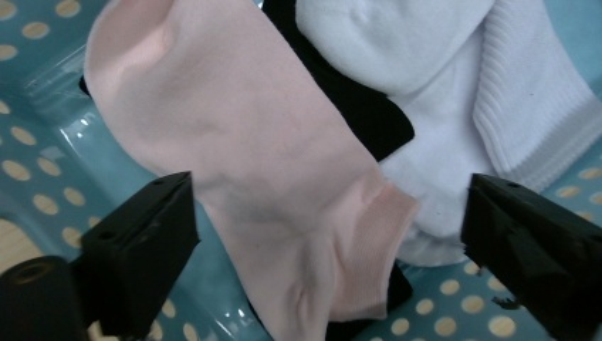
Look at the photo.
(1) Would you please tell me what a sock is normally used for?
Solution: A sock is normally worn on the foot to keep it warm and comfortable.
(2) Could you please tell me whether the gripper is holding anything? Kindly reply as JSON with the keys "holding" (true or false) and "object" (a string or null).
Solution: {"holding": false, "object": null}
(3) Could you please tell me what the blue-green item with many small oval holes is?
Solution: A plastic basket
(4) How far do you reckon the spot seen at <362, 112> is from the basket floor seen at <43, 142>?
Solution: 13.8 cm
